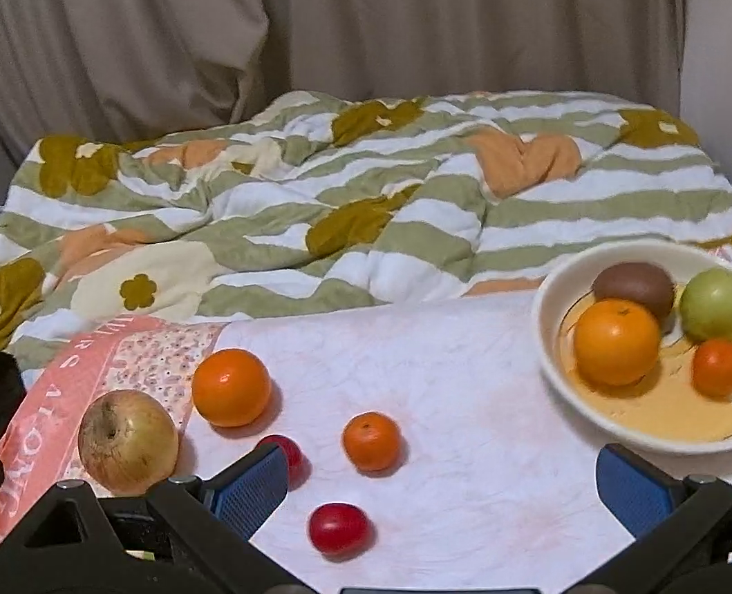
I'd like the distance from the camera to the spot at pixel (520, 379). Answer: Looks like 13.2 inches.
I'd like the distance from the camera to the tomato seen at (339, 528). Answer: Looks like 10.1 inches.
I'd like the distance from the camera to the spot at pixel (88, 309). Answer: Looks like 31.1 inches.
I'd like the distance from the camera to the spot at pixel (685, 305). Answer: Looks like 12.2 inches.
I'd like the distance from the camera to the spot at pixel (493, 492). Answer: Looks like 10.9 inches.
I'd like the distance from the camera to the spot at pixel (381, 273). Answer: Looks like 26.8 inches.
